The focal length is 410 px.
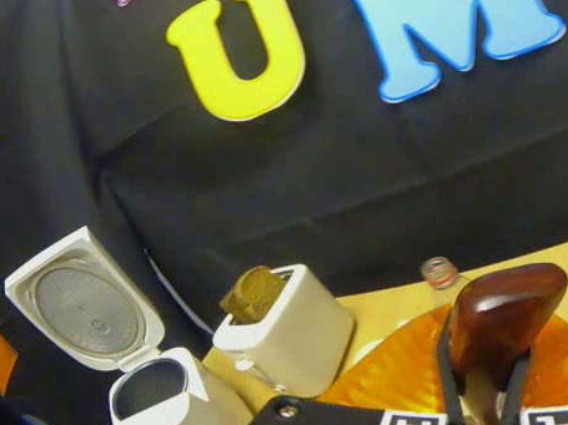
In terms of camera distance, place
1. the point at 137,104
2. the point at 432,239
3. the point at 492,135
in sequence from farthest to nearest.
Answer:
the point at 137,104
the point at 432,239
the point at 492,135

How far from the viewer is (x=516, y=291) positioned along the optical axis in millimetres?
79

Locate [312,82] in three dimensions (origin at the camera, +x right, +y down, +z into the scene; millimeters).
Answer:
(44, -270, 723)

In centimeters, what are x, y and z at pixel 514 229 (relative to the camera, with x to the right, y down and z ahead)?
(41.6, 4.9, 65.5)

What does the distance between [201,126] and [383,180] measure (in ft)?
1.41

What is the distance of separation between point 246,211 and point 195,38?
437 mm

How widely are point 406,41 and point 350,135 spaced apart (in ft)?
0.72

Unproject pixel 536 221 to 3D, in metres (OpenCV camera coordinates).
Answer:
(0.447, 0.032, 0.626)

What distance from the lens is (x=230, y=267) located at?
102.1 cm

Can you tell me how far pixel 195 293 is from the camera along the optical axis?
1.06 m

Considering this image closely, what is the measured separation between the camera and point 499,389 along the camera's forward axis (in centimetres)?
9.6

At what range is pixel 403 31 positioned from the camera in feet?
1.97

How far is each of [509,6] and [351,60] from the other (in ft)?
0.99

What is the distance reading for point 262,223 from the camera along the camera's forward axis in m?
0.92

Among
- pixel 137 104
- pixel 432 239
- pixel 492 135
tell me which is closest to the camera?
pixel 492 135

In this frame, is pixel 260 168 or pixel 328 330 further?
pixel 260 168

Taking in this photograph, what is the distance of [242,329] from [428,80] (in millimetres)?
545

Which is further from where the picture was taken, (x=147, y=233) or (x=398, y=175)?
(x=147, y=233)

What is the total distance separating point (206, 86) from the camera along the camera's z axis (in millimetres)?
834

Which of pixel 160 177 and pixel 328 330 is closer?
pixel 328 330

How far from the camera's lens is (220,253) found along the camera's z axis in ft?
3.32

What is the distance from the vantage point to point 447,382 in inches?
3.63

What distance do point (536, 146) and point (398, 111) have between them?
25.4 cm
